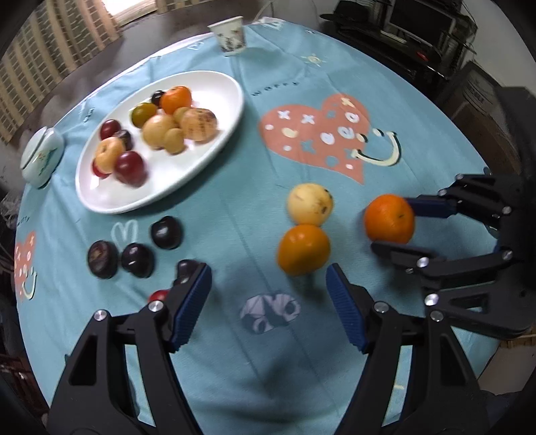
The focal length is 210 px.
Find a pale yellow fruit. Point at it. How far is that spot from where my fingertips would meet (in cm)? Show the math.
Where the fingertips would meet: at (267, 265), depth ≈ 13.1 cm
Pale yellow fruit: at (309, 203), depth ≈ 15.4 cm
Forward = object depth - fingertip depth = 15.4 - 13.1 = 2.3 cm
Right of the fingertips ≈ 3.2 cm
Down from the fingertips ≈ -4.1 cm
Distance = sqrt(forward^2 + right^2 + down^2) = sqrt(2.3^2 + 3.2^2 + (-4.1)^2) = 5.7 cm
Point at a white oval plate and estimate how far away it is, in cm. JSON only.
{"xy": [215, 83], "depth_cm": 25.0}
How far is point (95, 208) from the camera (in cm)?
16.0
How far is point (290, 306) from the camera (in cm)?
15.2
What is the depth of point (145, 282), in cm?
16.3
